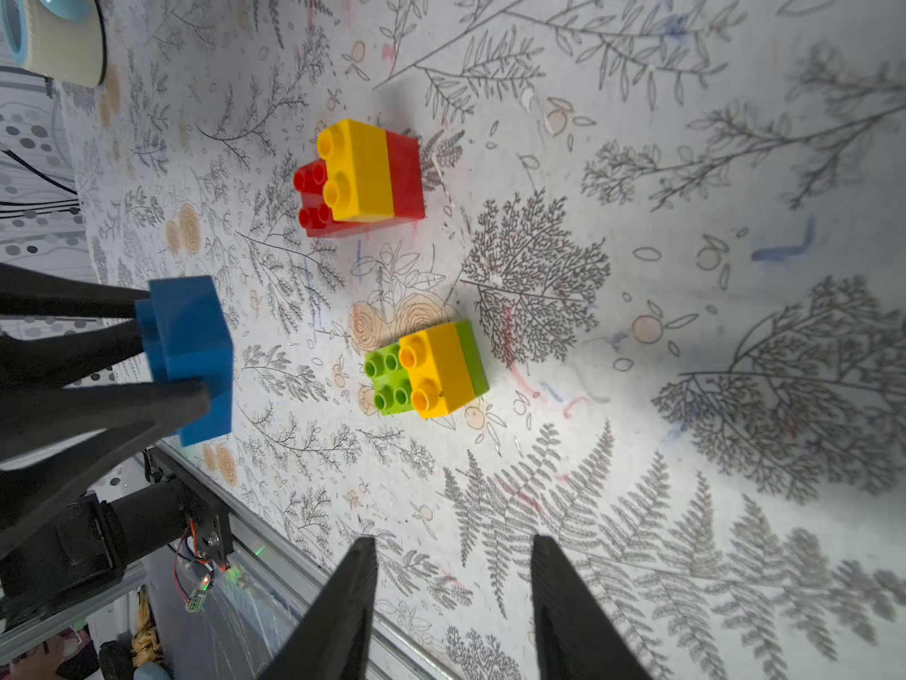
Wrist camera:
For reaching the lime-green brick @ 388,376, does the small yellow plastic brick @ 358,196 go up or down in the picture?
Down.
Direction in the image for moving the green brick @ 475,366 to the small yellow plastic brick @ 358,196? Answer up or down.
Up.
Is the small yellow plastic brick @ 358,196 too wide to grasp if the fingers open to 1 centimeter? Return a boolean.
True
